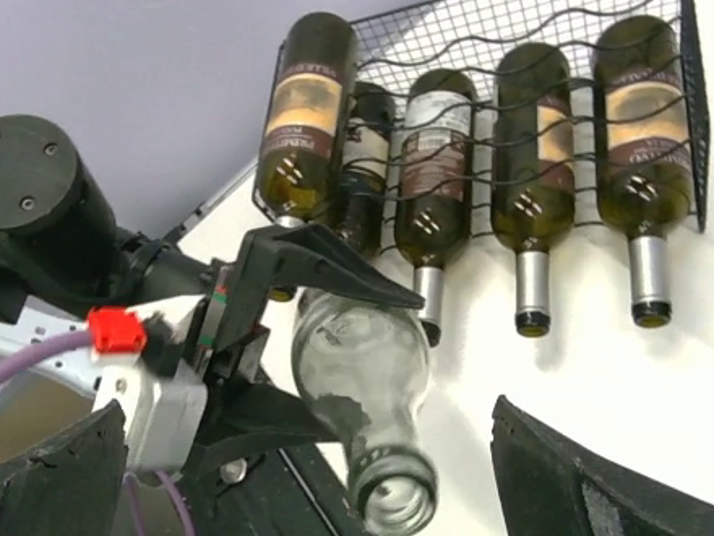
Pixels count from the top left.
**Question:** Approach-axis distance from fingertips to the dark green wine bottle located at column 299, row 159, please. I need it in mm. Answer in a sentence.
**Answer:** The fingertips would draw level with the dark green wine bottle located at column 299, row 159 after a forward move of 385 millimeters.

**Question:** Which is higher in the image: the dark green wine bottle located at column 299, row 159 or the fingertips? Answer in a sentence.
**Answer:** The dark green wine bottle located at column 299, row 159 is higher in the image.

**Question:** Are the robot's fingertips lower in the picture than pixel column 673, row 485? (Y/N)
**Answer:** N.

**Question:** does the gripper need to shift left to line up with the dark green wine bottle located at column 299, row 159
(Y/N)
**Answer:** Y.

